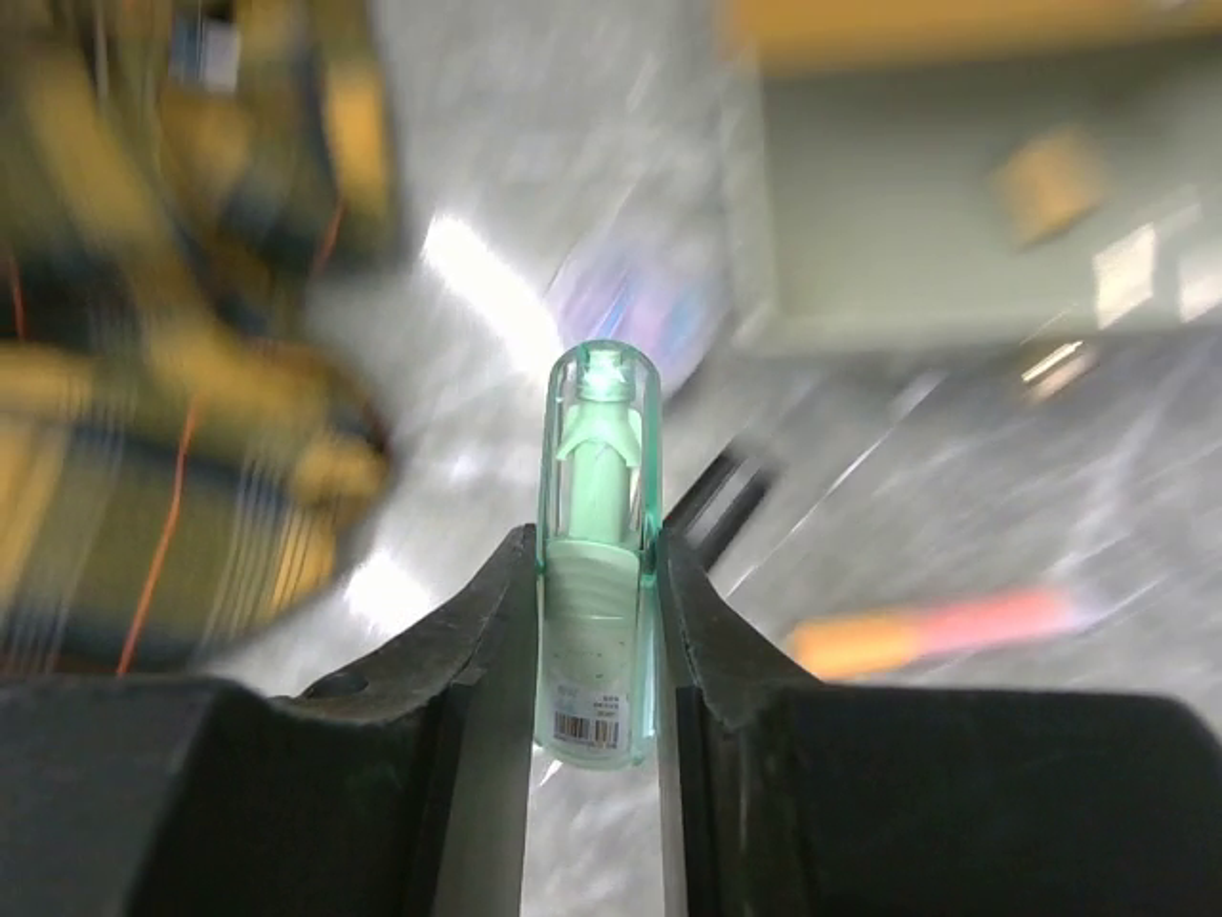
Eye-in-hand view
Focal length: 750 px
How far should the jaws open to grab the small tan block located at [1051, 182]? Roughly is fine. Close to 5cm.
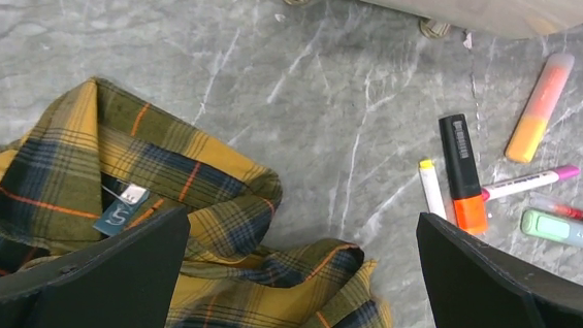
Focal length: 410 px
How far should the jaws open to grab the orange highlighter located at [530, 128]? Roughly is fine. Close to 2cm.
